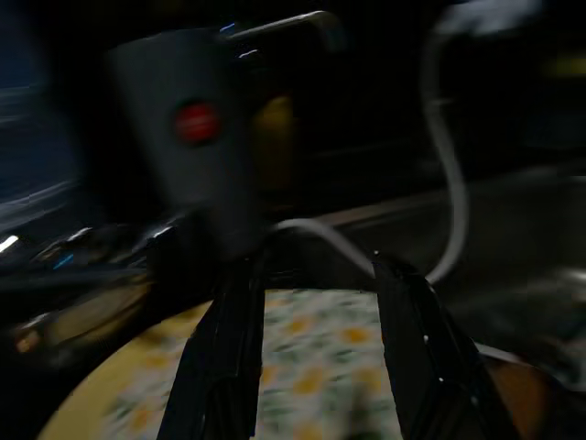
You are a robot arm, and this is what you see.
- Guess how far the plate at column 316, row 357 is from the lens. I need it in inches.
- About 8.7in from the camera.
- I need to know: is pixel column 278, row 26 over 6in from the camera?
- Yes
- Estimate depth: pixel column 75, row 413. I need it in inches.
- Its depth is about 8.4in.
